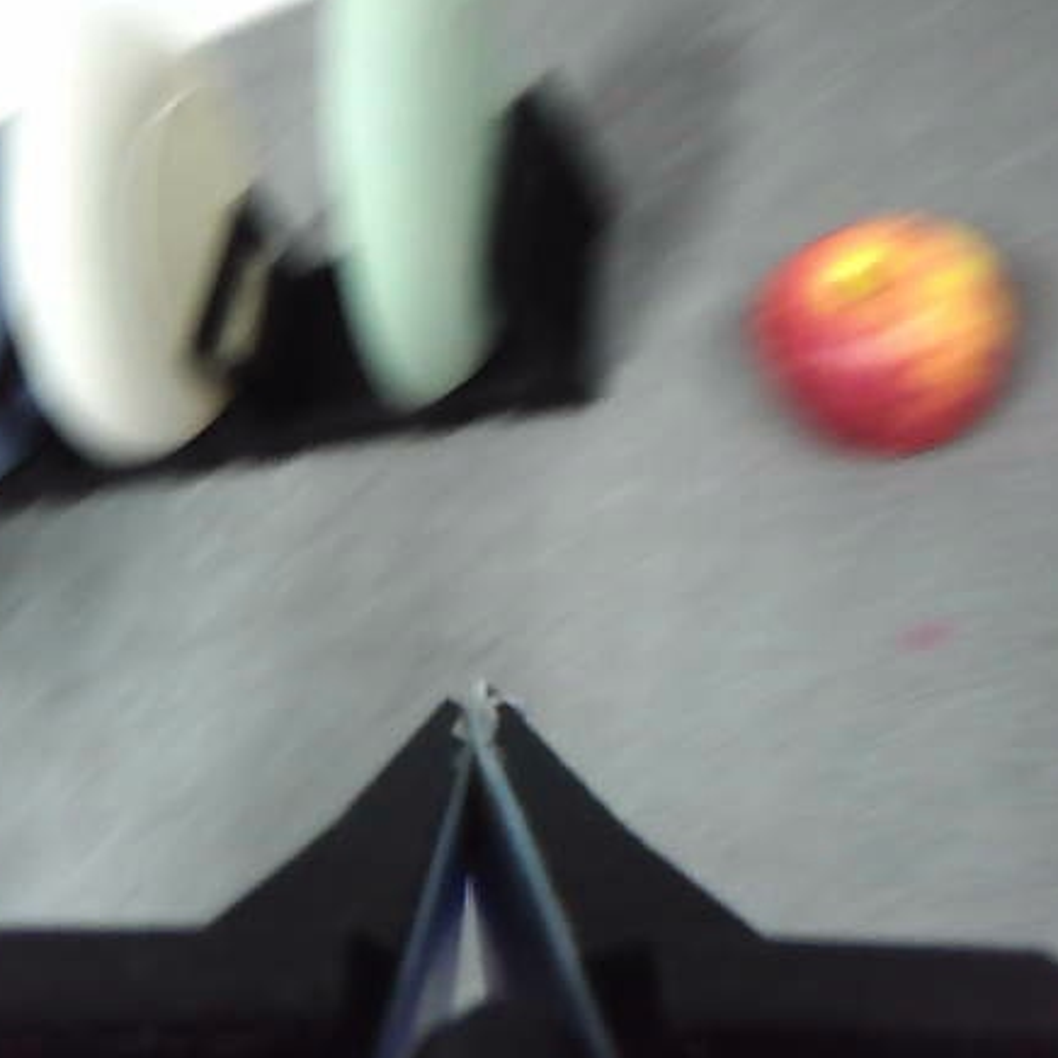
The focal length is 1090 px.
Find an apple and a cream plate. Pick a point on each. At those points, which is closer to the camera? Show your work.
Apple: at (886, 333), depth ≈ 33.3 cm
Cream plate: at (117, 275), depth ≈ 43.2 cm
Comparison: 33.3 < 43.2
Answer: apple
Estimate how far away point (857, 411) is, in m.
0.35
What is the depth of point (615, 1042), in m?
0.07
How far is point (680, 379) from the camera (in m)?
0.44
